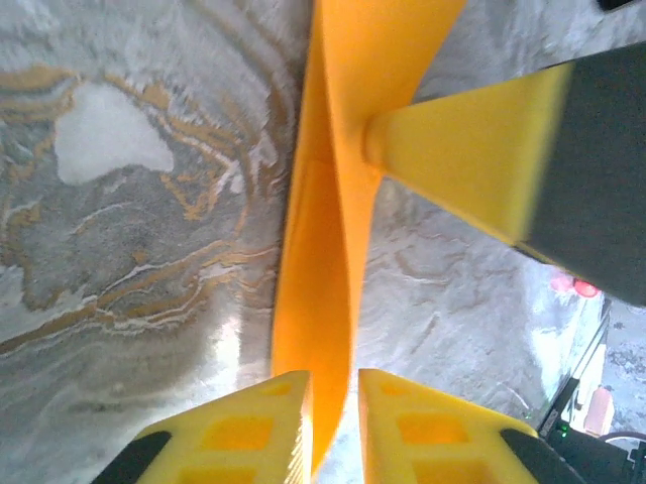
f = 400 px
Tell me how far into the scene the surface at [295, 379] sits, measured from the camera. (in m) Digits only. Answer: 0.082
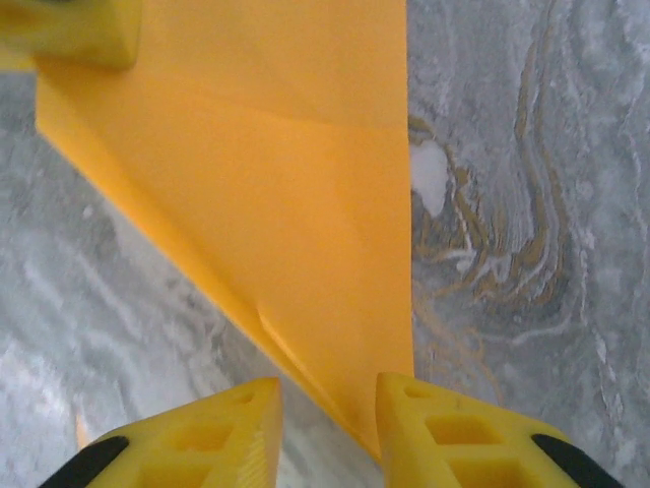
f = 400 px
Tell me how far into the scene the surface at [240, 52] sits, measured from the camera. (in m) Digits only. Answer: 0.107
